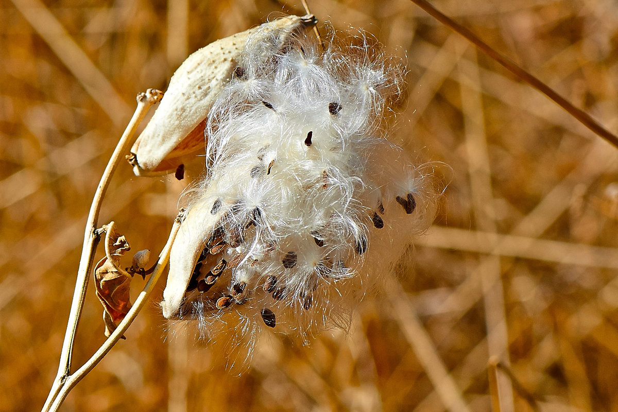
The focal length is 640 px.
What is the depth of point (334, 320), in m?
0.257
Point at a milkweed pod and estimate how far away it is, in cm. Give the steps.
Position in the image: (200, 96)
Endpoints: (133, 170), (308, 15)
Apparent span = √((308 - 133)² + (170 - 15)²) = 234 px
Real span ≈ 8.7 cm
Depth = focal length × real span / apparent span = 640 × 8.7 / 234 = 23.8 cm
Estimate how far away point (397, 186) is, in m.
0.240
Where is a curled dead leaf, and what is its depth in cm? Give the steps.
Position in the image: (112, 293)
Endpoints: (106, 257), (123, 337)
Apparent span = √((123 - 106)² + (337 - 257)²) = 82 px
Real span ≈ 2.9 cm
Depth = focal length × real span / apparent span = 640 × 2.9 / 82 = 22.6 cm
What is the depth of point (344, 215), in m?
0.227
